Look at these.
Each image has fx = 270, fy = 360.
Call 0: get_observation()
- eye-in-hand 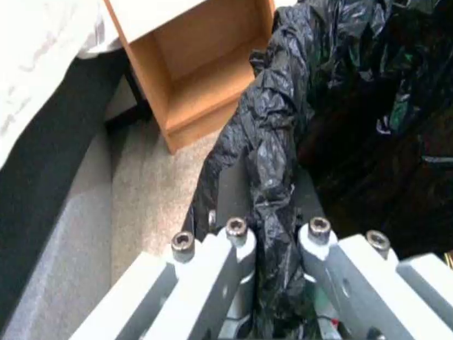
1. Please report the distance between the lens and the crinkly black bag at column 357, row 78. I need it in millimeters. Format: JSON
{"answer_mm": 165}
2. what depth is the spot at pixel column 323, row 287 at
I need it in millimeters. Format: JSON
{"answer_mm": 89}
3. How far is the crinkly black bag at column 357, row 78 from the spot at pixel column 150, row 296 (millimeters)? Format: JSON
{"answer_mm": 155}
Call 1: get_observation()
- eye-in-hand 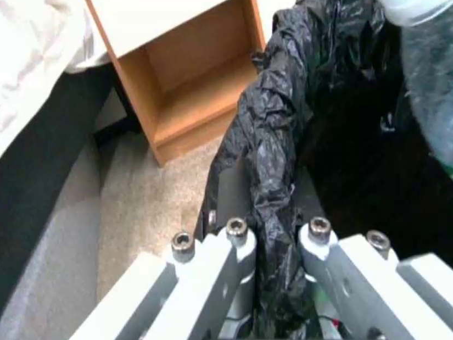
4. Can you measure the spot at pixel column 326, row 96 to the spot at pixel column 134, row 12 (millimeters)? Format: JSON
{"answer_mm": 623}
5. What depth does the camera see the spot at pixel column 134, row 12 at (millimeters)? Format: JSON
{"answer_mm": 653}
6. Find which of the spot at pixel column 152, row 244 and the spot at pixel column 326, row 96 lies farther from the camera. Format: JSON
{"answer": "spot at pixel column 152, row 244"}
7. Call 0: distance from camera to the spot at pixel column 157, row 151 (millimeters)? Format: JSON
{"answer_mm": 881}
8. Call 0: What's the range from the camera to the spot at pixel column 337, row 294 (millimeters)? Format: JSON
{"answer_mm": 83}
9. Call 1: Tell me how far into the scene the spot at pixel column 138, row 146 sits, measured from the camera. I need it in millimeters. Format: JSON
{"answer_mm": 985}
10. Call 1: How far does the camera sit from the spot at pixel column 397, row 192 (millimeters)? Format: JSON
{"answer_mm": 213}
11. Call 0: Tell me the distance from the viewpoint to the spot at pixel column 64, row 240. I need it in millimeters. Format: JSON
{"answer_mm": 459}
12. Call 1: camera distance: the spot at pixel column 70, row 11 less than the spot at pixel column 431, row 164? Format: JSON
{"answer": false}
